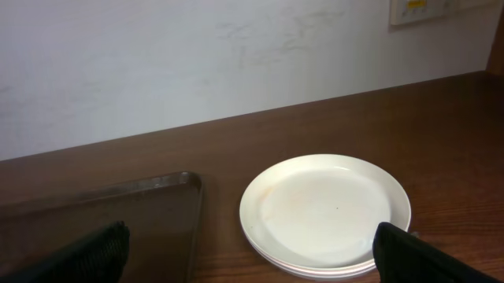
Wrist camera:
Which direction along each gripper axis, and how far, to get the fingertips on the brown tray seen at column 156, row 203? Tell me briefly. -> Shift 14.5cm to the left, 17.9cm down and 24.3cm forward.
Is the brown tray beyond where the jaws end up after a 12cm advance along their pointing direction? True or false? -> true
